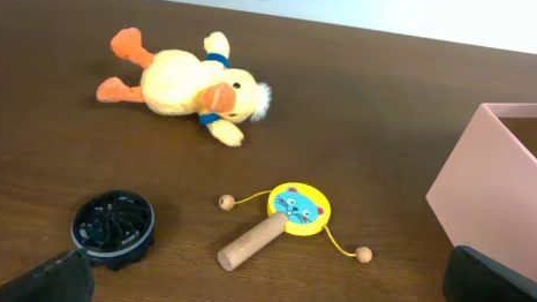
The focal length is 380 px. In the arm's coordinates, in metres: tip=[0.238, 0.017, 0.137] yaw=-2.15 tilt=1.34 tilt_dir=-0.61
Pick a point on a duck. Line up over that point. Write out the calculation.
Duck: at (189, 84)
Going straight down, the gripper lands: below the picture
Error right in the picture ≈ -0.060 m
Error up in the picture ≈ 0.237 m
Picture right, in the arm's axes = (cos(yaw), sin(yaw)) = (cos(-2.15), sin(-2.15)) = (-0.547, -0.837)
Picture up, in the arm's axes = (-sin(yaw), cos(yaw)) = (0.837, -0.547)
Move = error right × picture right + error up × picture up = -0.060 × (-0.547, -0.837) + 0.237 × (0.837, -0.547) = (0.231, -0.079) m
Target = tip + move = (0.238, 0.017) + (0.231, -0.079) = (0.469, -0.062) m
Distance to move = √(0.231² + (-0.079)²) = 0.244 m
Lined up before moving (within 0.02 m)? 0.244 ≥ 0.02, so no
